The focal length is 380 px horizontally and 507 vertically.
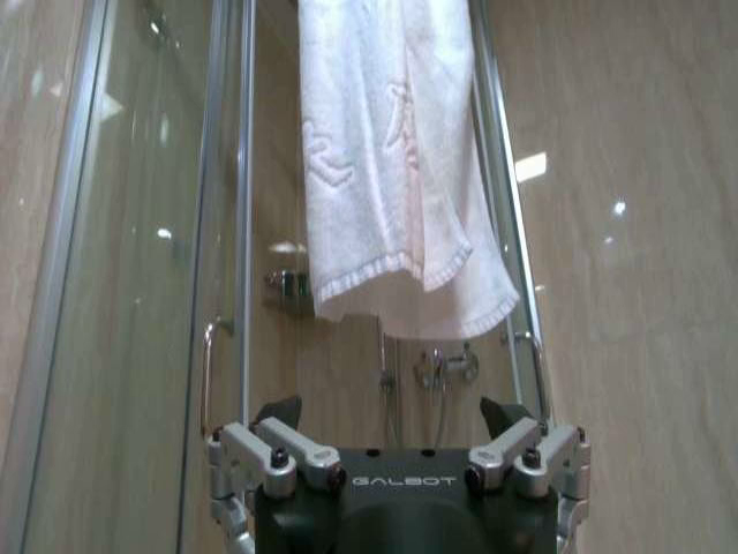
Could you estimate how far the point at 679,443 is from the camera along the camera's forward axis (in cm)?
93.8

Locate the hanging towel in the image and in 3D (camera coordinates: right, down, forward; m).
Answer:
(392, 173), at (0.021, -0.104, 0.481)

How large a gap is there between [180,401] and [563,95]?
4.204 ft

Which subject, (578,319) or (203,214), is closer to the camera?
(203,214)

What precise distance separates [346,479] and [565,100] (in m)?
1.366

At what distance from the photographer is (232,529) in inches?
5.37

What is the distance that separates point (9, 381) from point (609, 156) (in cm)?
150.1

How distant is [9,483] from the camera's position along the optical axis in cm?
62.2

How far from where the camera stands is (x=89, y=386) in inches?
27.25

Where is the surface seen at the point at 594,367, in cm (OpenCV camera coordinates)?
(61.2, 18.1, 105.2)

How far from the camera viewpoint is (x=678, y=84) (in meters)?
1.091

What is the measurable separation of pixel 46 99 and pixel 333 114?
2.231ft

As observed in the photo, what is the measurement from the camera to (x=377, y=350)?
1.347 metres

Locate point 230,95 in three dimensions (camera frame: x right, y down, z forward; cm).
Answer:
(-26.5, -25.2, 67.2)

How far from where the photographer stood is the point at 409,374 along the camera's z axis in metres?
1.281

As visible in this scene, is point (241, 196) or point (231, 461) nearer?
point (231, 461)

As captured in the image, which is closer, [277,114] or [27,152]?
[27,152]

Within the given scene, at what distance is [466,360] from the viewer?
121.0 cm
